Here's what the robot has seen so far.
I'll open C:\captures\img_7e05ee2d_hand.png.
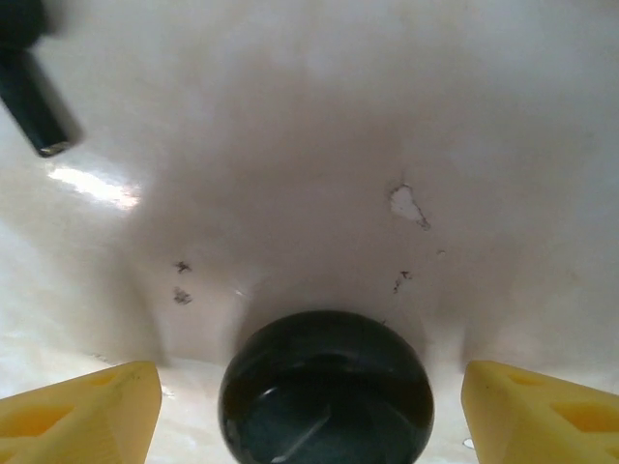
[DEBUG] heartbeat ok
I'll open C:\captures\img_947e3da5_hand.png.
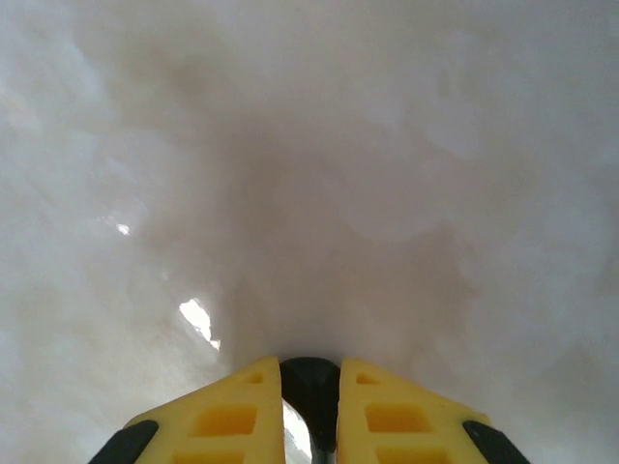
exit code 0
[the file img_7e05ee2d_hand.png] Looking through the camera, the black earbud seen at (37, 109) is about 7.0 cm away.
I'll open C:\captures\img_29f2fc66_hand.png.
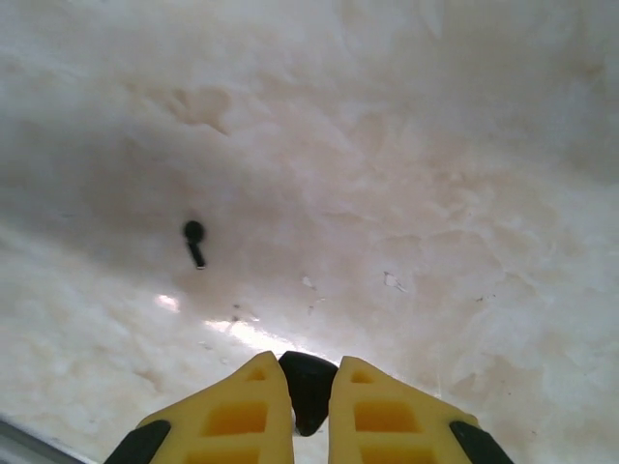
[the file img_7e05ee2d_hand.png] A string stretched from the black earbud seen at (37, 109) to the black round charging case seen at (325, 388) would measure 7.7 cm.
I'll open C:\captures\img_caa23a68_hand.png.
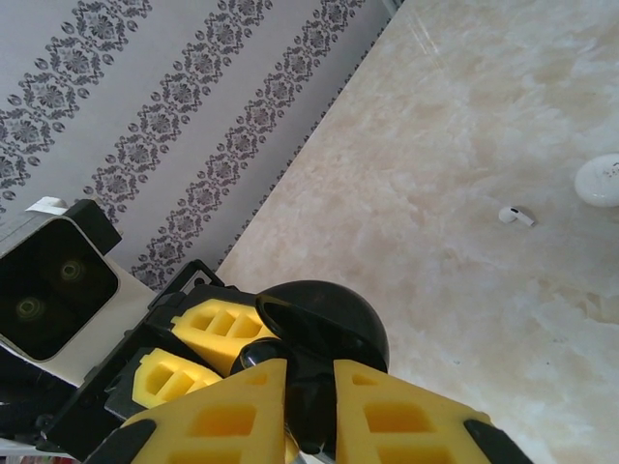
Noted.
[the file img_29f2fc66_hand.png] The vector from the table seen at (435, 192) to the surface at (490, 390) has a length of 12.3 cm.
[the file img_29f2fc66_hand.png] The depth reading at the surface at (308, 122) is 22.9 cm.
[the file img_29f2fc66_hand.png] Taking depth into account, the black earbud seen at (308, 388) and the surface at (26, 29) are 31.5 cm apart.
